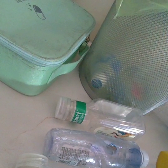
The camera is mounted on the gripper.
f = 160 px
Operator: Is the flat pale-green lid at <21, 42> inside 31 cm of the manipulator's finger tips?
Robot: yes
